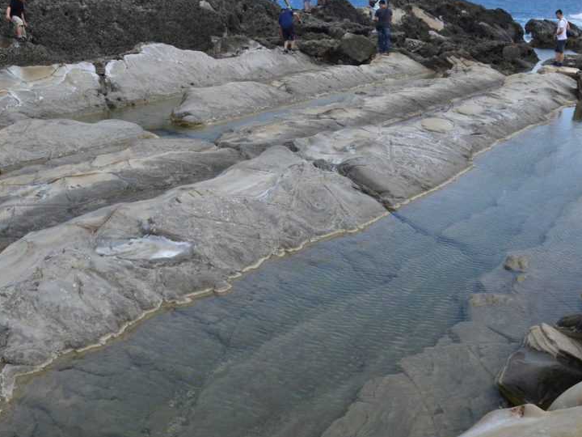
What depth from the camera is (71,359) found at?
474 cm

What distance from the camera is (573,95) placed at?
51.5 feet

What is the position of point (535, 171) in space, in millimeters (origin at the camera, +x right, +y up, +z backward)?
(4128, 784, -9657)

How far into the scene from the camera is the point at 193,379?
452cm

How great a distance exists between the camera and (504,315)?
17.6ft

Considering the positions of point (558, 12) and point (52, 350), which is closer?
point (52, 350)

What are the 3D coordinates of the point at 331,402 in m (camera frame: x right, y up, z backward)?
(0.30, -1.35, -4.27)

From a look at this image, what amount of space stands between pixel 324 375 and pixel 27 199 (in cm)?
461

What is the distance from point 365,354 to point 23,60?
41.1 ft

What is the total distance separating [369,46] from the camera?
60.8 feet

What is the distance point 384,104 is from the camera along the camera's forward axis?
12434mm

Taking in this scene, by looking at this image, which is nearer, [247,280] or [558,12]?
[247,280]

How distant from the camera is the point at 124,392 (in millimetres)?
4387

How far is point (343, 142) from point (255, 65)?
8.22m

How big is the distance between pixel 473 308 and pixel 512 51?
18.1m

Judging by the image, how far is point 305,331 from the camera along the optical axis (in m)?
5.14

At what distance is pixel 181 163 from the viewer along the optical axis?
341 inches

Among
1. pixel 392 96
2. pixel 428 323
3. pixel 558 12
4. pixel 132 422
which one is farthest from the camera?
pixel 558 12

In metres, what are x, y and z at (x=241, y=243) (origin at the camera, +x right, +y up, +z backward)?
(-0.54, -0.27, -6.38)

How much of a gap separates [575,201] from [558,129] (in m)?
5.12

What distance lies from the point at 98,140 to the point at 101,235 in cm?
488

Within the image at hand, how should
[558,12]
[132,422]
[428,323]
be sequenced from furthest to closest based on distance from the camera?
[558,12] > [428,323] > [132,422]

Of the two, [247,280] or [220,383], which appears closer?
[220,383]
